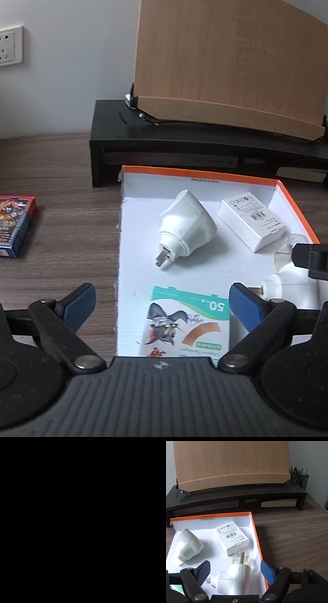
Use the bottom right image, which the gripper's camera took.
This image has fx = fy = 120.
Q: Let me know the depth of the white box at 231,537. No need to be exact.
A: Approx. 27 centimetres
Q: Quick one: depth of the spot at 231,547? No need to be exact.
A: Approx. 25 centimetres
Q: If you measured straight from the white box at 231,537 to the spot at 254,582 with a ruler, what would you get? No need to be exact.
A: Approx. 11 centimetres
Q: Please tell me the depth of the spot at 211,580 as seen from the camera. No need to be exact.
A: Approx. 18 centimetres
